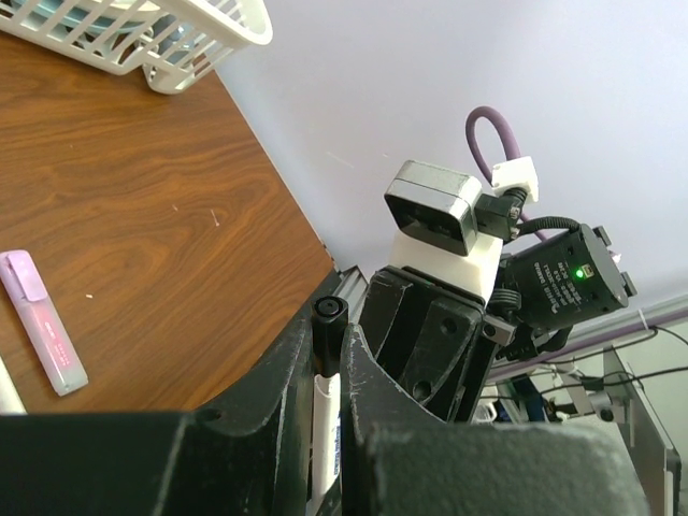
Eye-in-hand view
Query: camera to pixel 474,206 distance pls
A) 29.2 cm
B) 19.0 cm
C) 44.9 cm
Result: B
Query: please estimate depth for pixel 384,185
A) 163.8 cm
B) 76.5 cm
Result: B
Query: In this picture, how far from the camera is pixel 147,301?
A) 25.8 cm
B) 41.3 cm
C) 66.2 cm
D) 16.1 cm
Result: B
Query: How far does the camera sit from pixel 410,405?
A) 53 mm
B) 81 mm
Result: B
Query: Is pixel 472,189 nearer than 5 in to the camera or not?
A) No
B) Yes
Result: A
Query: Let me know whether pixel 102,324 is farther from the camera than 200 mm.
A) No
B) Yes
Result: B
